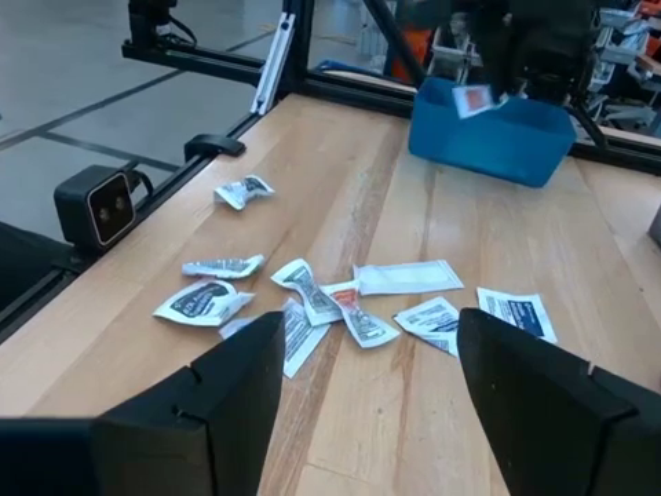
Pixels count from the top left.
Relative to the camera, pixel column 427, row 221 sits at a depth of 42.9 cm.
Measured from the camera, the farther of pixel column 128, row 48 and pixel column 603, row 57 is pixel column 603, row 57.
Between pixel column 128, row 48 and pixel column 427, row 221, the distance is 57.1 cm.
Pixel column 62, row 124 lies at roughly 225.2 cm from the camera.
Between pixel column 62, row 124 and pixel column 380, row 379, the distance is 252.5 cm.
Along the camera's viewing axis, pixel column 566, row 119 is 55.0 cm out.
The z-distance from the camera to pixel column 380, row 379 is 27.1 cm.
